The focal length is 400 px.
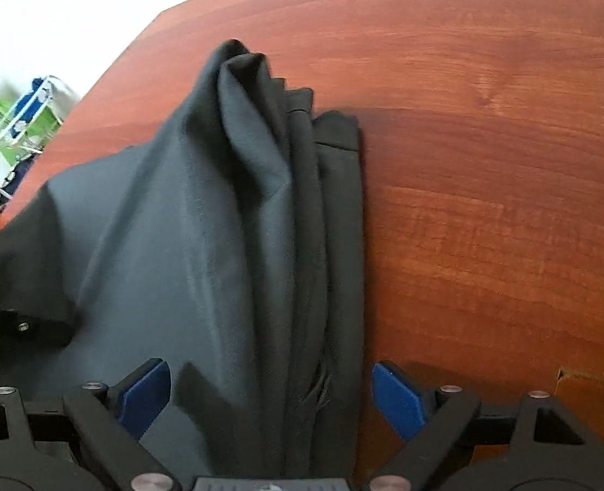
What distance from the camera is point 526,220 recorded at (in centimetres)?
15.8

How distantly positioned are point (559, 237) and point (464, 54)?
0.15 m

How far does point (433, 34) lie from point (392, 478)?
29.3 centimetres

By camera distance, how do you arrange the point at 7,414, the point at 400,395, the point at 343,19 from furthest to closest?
1. the point at 343,19
2. the point at 400,395
3. the point at 7,414

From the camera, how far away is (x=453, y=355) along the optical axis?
0.475 feet

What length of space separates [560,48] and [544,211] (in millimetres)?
137

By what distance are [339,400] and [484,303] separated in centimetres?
7.0

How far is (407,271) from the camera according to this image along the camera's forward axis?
174 millimetres

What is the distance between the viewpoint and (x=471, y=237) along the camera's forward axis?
167 millimetres

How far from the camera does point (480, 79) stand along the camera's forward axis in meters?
0.21

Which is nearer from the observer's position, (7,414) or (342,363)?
(7,414)

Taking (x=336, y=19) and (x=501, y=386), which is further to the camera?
(x=336, y=19)

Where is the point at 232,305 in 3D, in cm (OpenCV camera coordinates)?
(-2.2, 1.9, 12.3)

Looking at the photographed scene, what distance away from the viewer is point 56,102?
1.28m

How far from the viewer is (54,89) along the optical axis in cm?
121.2

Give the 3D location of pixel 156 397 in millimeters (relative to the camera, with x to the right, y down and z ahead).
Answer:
(-43, 46, 109)

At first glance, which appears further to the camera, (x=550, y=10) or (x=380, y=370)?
(x=550, y=10)

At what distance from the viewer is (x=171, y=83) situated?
0.42 metres

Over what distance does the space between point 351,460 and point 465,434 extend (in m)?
0.07

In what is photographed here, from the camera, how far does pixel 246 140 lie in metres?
0.16

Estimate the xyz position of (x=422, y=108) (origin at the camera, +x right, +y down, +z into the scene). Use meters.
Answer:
(0.073, -0.082, 0.222)

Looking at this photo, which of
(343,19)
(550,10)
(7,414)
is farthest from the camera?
(343,19)

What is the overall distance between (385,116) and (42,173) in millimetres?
525
